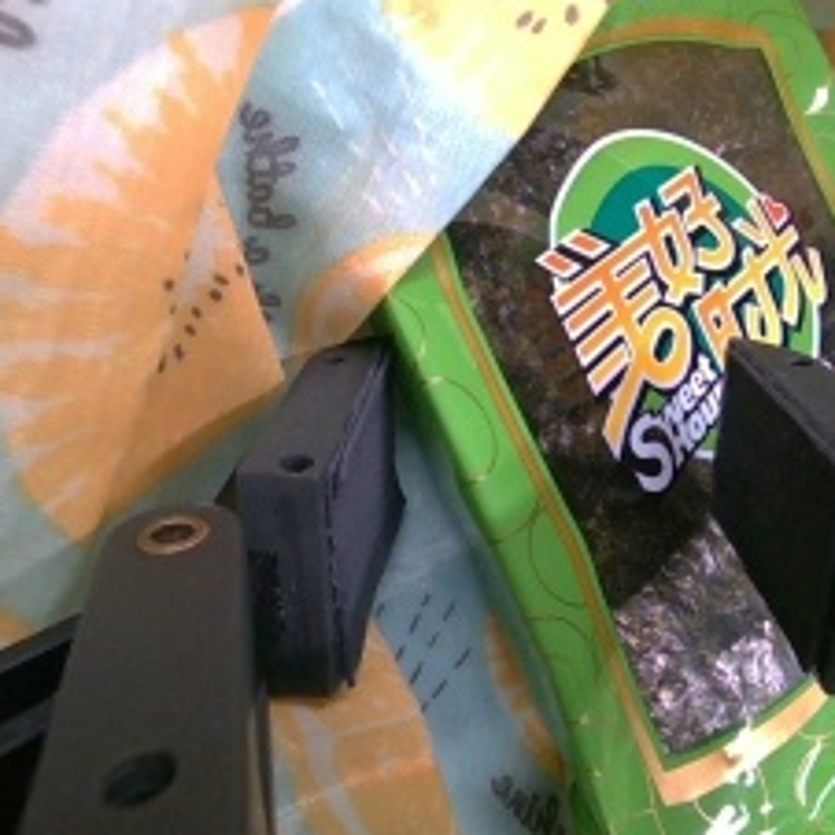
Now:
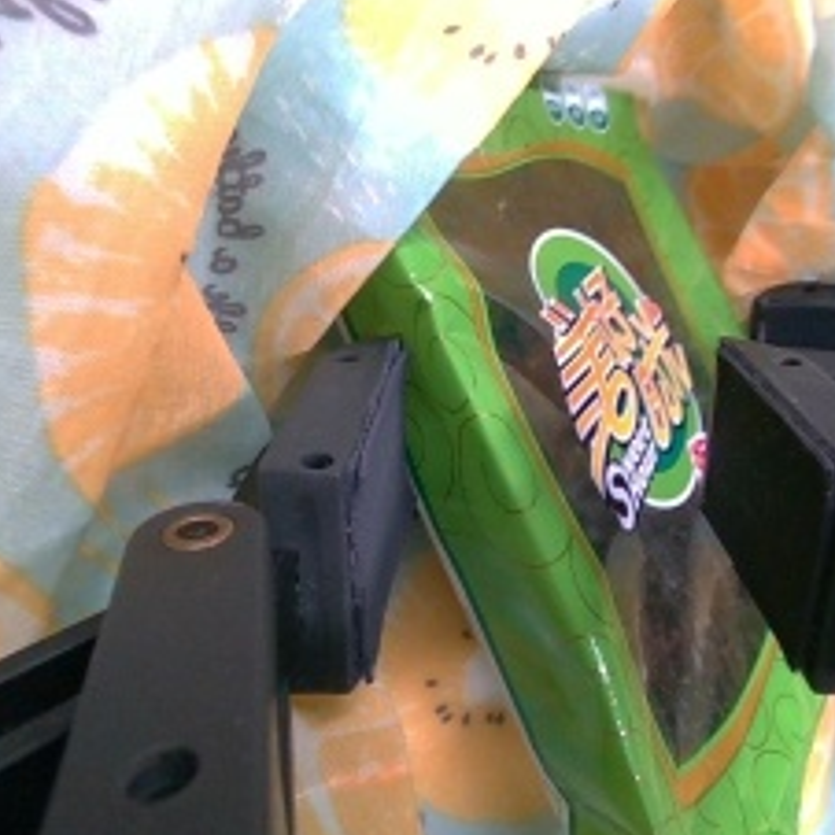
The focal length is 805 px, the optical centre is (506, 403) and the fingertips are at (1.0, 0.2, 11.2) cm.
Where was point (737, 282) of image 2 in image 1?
out of view
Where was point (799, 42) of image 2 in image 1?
out of view
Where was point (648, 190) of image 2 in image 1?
[794, 52]
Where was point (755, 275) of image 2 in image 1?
out of view
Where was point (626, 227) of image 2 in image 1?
[752, 107]
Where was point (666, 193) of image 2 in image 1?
[817, 51]
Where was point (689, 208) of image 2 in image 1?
out of view
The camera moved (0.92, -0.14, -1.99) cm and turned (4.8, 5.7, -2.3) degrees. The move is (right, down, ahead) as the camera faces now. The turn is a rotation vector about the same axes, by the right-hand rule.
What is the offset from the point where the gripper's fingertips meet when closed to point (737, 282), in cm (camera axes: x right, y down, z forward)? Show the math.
Match in image 1: out of view, so can't triangulate
Estimated depth ≈ 17.4 cm
Right of the camera = (x - centre x) * depth / focal length = (737 - 506) * 17.4 / 805 = 5.0 cm
Down from the camera = (y - centre y) * depth / focal length = (282 - 403) * 17.4 / 805 = -2.6 cm
Offset = (right, down, depth) - fingertips = (5.0, -2.6, 17.4) - (1.0, 0.2, 11.2) = (4.0, -2.8, 6.2) cm
Would the fingertips close on that exact spot? no
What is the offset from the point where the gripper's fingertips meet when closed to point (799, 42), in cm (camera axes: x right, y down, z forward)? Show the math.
Match in image 1: out of view, so can't triangulate
Estimated depth ≈ 14.8 cm
Right of the camera = (x - centre x) * depth / focal length = (799 - 506) * 14.8 / 805 = 5.4 cm
Down from the camera = (y - centre y) * depth / focal length = (42 - 403) * 14.8 / 805 = -6.6 cm
Offset = (right, down, depth) - fingertips = (5.4, -6.6, 14.8) - (1.0, 0.2, 11.2) = (4.4, -6.8, 3.6) cm
Would the fingertips close on that exact spot? no
